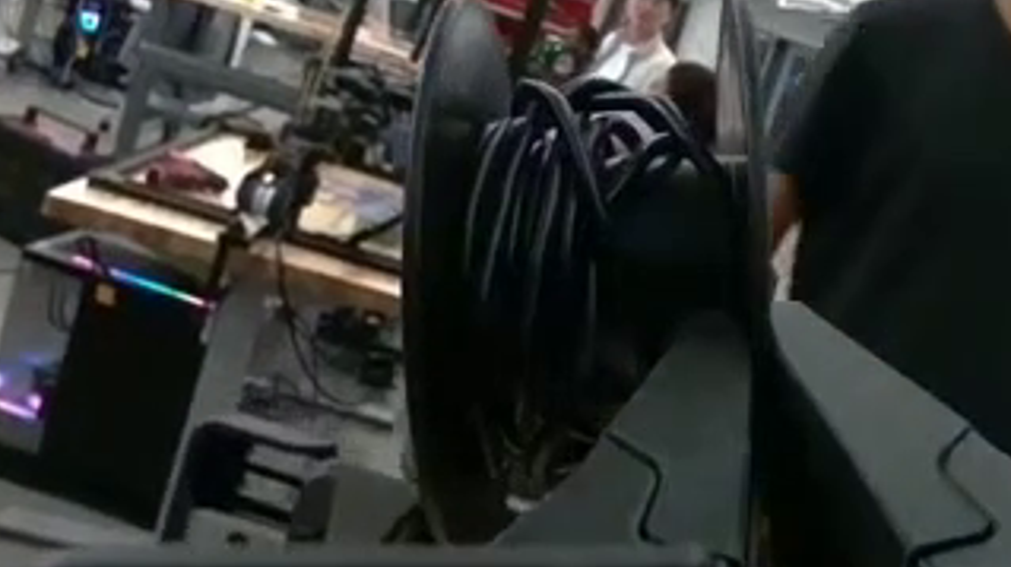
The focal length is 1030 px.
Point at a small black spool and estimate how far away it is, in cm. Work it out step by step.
Position in the image: (670, 261)
Edges: (404, 270), (768, 270)
Apparent size = 768 - 404 = 364 px
True size ≈ 4.0 cm
Distance from the camera = focal length · true size / apparent size = 1030 · 4.0 / 364 = 11.3 cm
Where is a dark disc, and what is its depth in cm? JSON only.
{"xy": [467, 83], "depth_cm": 12.3}
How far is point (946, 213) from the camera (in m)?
1.068
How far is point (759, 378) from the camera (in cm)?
8.6
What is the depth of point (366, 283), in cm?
204.9
